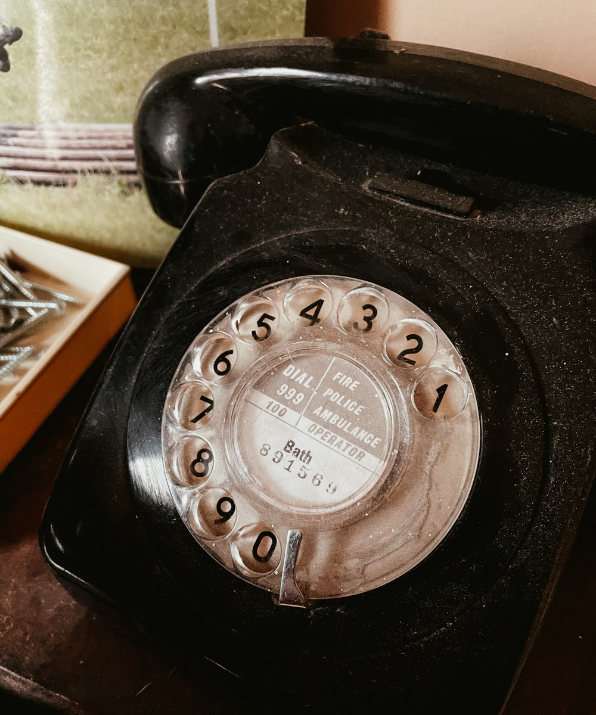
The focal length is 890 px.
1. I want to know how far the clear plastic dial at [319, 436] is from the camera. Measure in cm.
20.8 cm
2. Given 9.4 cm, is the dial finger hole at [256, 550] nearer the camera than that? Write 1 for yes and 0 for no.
0
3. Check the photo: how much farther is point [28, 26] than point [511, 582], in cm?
7.7 cm
